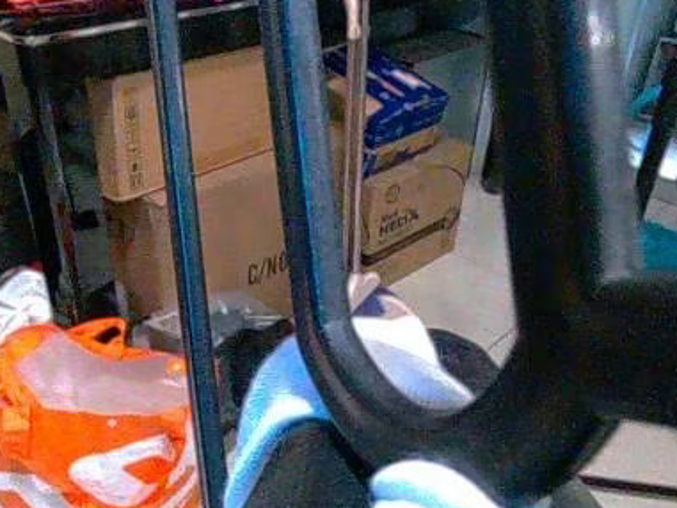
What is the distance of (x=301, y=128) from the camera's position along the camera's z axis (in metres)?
0.075

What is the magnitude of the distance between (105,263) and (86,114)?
24.7cm

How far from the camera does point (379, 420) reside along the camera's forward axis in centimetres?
6.6

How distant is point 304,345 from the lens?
0.076 metres

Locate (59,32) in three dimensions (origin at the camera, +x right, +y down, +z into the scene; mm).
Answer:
(-367, -290, 952)

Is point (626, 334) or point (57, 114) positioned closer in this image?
point (626, 334)

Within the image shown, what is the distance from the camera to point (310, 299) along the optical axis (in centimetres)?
7.5

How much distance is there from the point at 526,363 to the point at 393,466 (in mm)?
16

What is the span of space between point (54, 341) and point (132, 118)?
36.0 centimetres

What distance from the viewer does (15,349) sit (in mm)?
985

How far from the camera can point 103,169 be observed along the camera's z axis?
1.130m

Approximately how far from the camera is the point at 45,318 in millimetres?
1230

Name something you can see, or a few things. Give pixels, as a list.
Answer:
- black hanger (548, 231)

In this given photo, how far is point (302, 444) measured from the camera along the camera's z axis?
7.0 cm

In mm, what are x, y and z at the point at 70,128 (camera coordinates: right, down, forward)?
(-385, -178, 1032)

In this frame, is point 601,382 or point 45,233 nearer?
point 601,382

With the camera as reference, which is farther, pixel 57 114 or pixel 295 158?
pixel 57 114

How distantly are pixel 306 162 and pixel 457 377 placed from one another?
28mm
